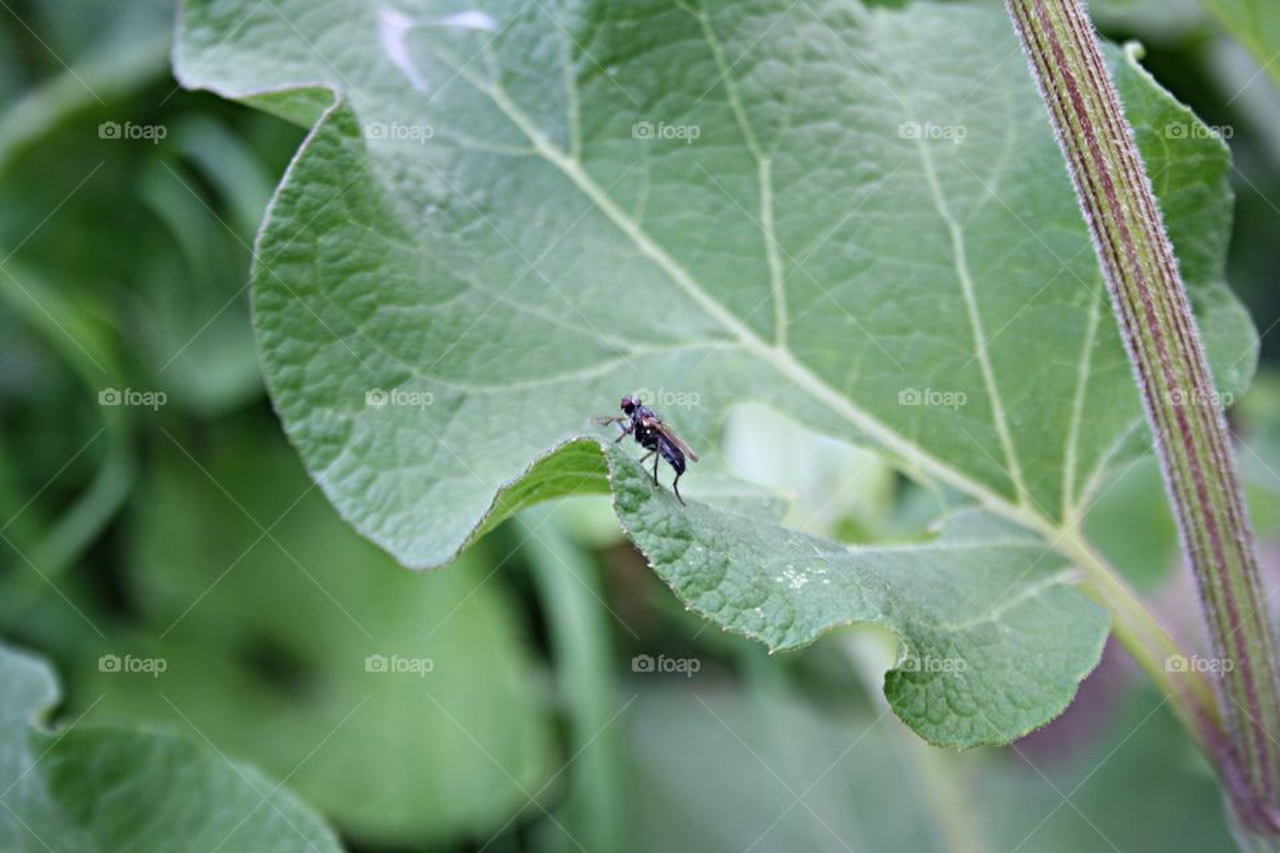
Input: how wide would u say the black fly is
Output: 3 millimeters
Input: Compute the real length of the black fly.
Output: 10 millimeters
